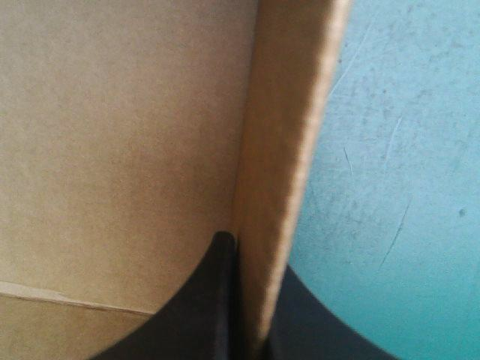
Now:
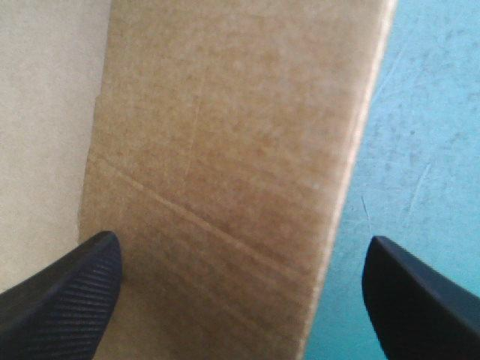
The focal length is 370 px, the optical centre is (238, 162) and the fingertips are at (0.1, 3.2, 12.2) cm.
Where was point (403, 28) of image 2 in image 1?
[371, 4]
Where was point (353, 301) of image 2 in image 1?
[341, 239]
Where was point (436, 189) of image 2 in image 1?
[407, 138]
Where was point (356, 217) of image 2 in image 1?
[340, 166]
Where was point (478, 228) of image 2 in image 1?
[446, 171]
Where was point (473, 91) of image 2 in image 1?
[434, 54]
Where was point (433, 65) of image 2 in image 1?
[399, 34]
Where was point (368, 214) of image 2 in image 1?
[350, 162]
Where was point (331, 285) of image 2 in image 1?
[321, 225]
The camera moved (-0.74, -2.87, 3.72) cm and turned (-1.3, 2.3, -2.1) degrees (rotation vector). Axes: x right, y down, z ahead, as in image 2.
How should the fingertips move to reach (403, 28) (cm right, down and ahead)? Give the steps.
In image 1: (371, 4)
Lens distortion: small
Corrected for the turn = (371, 4) rotated by (1.3, -2.3, 2.1) degrees = (361, 1)
Parallax in x = 361 - 403 = -42 px
Pixels from centre = 361 - 238 = 123 px
Depth = (focal length × move right - pixels from centre × move ahead) / parallax = (370 × (-0.74) - 123 × 3.72) / (-42) = (-273.8 - 457.56) / (-42) = -731.36 / (-42) = 17.4 cm
Right of the camera ≈ 7.6 cm
Down from the camera ≈ -6.2 cm
Offset = (right, down, depth) - fingertips = (7.6, -6.2, 17.4) - (0.1, 3.2, 12.2) = (7.5, -9.4, 5.2) cm
Between the fingers? no
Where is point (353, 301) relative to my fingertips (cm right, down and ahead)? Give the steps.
In image 1: (341, 239)
Lens distortion: small
Corrected for the turn = (341, 239) rotated by (1.3, -2.3, 2.1) degrees = (322, 233)
Parallax in y = 233 - 301 = -68 px
Pixels from centre = 233 - 162 = 71 px
Depth = (focal length × move down - pixels from centre × move ahead) / parallax = (370 × (-2.87) - 71 × 3.72) / (-68) = (-1061.9 - 264.12) / (-68) = -1326.02 / (-68) = 19.5 cm
Right of the camera = (x - centre x) × depth / focal length = (353 - 238) × 19.5 / 370 = 6.1 cm
Down from the camera = (y - centre y) × depth / focal length = (301 - 162) × 19.5 / 370 = 7.3 cm
Offset = (right, down, depth) - fingertips = (6.1, 7.3, 19.5) - (0.1, 3.2, 12.2) = (6.0, 4.1, 7.3) cm
Between the fingers? no
